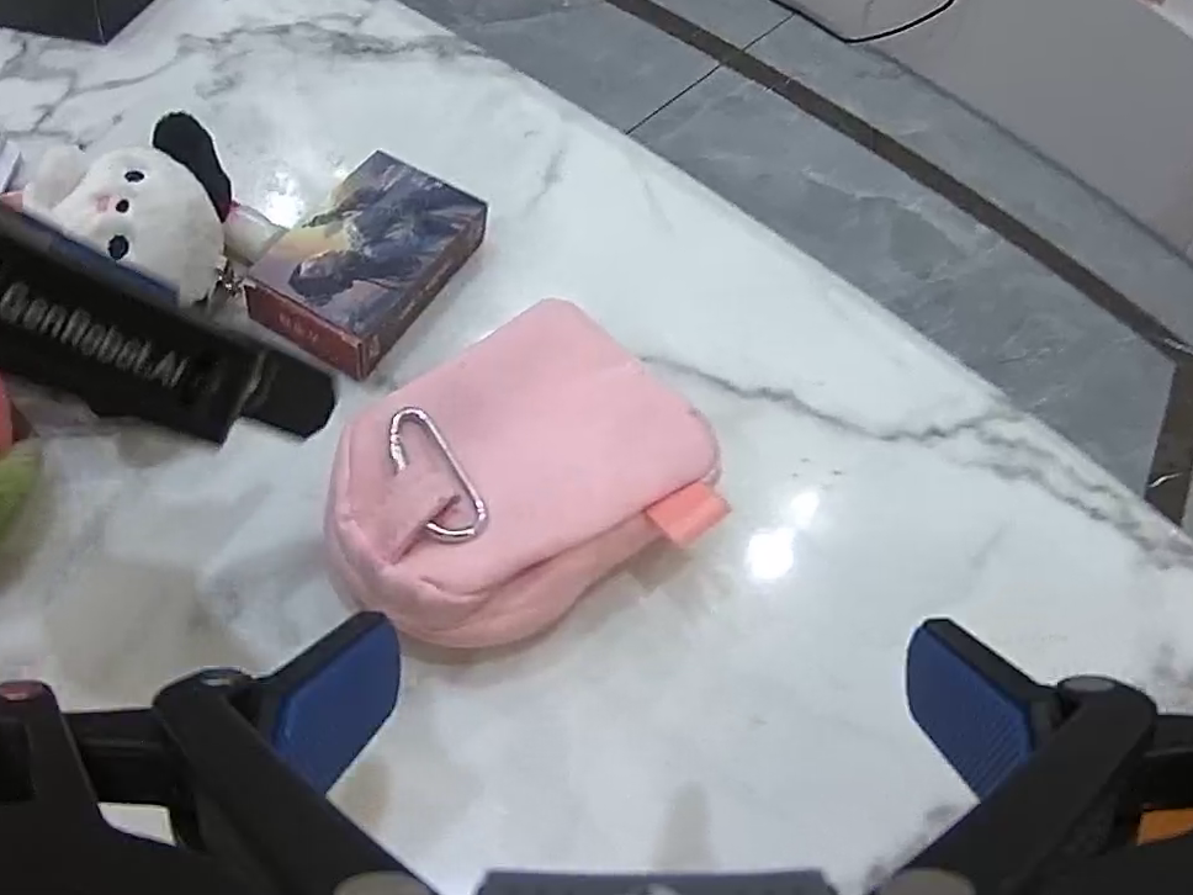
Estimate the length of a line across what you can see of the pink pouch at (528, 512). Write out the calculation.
True size ≈ 8.4 cm
Endpoints: (439, 368), (579, 594)
Apparent size = √((579 - 439)² + (594 - 368)²) = 266 px
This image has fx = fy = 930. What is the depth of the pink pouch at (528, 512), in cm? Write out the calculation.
Depth = focal length × true size / apparent size = 930 × 8.4 / 266 = 29.4 cm
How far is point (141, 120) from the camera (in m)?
0.383
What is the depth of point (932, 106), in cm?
128.0
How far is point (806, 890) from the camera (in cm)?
5.6
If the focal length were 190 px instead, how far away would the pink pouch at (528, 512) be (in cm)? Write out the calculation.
Depth = focal length × true size / apparent size = 190 × 8.4 / 266 = 6.0 cm
